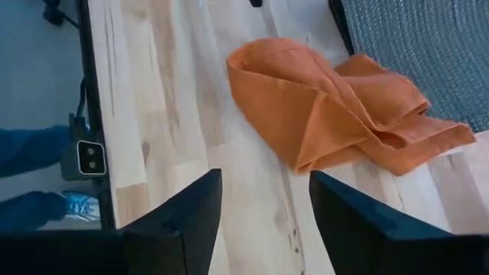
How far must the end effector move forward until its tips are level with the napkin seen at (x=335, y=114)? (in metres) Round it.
0.15 m in the pointing direction.
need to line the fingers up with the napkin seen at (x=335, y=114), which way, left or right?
It's right for the napkin seen at (x=335, y=114).
